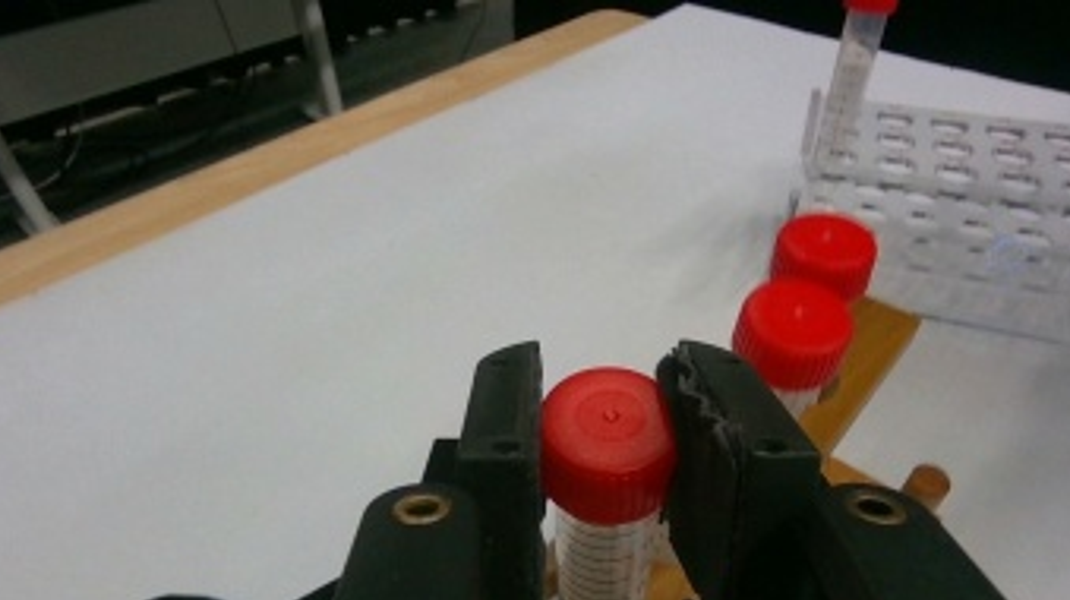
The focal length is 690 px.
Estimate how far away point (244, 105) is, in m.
1.989
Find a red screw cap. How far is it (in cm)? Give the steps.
Location: (825, 241)
Opposite edges: (777, 236), (870, 267)
Apparent span = sqrt((870 - 777)^2 + (267 - 236)^2) = 98 px
True span: about 2.0 cm
Depth = focal length * true span / apparent span = 690 * 2.0 / 98 = 14.1 cm
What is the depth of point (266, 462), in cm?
27.4
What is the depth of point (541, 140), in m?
0.469
